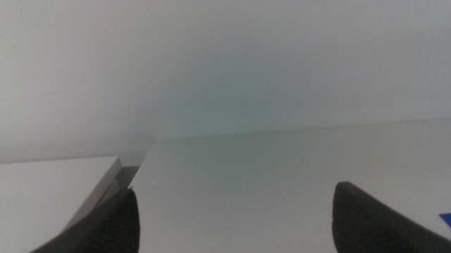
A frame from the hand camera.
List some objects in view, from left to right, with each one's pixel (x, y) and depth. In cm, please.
white table: [39, 201], 50.2 cm
white table: [267, 192], 46.0 cm

